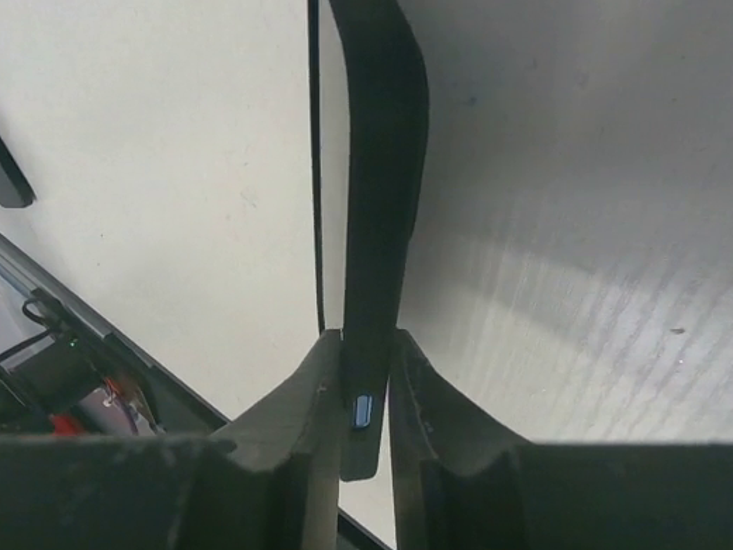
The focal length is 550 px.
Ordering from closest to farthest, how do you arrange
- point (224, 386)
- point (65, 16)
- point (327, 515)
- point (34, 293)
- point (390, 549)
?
1. point (327, 515)
2. point (65, 16)
3. point (390, 549)
4. point (224, 386)
5. point (34, 293)

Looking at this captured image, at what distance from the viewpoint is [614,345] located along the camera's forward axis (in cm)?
15.2

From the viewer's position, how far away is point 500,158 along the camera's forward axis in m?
0.143

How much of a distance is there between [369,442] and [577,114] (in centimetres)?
9.3

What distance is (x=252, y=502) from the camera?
0.045m

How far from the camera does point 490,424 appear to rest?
83 mm

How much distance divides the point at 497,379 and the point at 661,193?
0.299ft

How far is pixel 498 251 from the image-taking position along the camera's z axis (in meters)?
0.160

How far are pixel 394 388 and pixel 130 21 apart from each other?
0.195m

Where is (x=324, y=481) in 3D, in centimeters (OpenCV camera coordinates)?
(-0.6, 3.1, 8.3)

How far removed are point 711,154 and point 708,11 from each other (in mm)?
28

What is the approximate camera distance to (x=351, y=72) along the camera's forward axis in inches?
3.08

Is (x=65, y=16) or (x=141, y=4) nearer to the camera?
(x=141, y=4)

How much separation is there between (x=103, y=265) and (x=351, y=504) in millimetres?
246

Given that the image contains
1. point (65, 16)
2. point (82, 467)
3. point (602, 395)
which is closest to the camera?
point (82, 467)

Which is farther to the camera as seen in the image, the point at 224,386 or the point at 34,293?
the point at 34,293

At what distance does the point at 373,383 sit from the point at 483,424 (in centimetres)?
4.2

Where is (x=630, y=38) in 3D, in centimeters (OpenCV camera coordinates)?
(5.3, -4.7, 10.9)

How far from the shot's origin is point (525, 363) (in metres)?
0.178

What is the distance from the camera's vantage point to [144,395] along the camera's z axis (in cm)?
51.2

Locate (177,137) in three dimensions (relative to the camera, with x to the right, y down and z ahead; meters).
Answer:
(-0.082, -0.060, 0.240)

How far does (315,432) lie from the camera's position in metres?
0.080

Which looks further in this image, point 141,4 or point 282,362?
point 282,362
